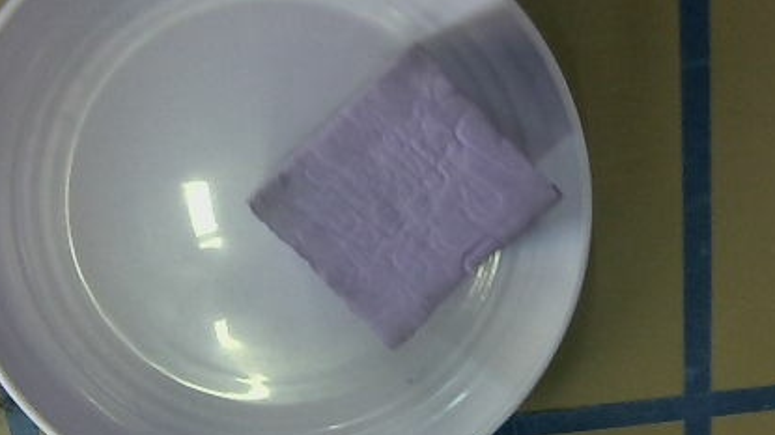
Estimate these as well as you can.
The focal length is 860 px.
Prompt: If a report wrongly lists one of the purple block at (x=409, y=191) or the plate at (x=148, y=79) as the smaller, which one does it list?
Response: the plate

Prompt: At the same range, which of the plate at (x=148, y=79) or the purple block at (x=409, y=191) would return fewer points to a depth camera?
Response: the purple block

Prompt: To get the plate at (x=148, y=79) more centred, should the arm rotate the camera a bit right?
Response: no

